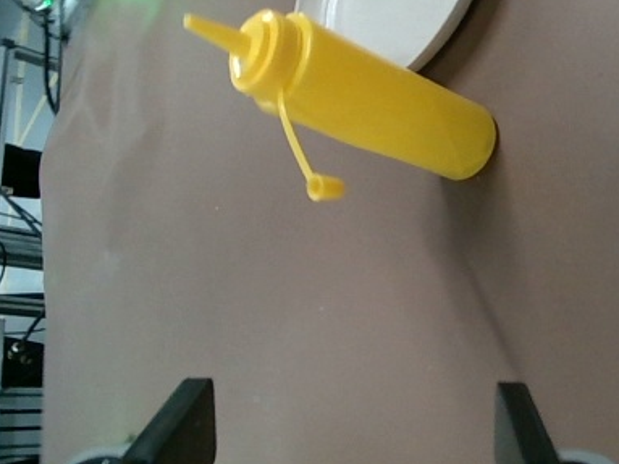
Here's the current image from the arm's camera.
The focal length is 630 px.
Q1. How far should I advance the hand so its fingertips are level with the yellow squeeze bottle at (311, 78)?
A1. 116 mm

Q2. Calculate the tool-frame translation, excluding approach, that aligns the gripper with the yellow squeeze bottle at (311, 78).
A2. left 26 mm, up 90 mm

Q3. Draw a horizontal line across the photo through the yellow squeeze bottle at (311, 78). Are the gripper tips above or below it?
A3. below

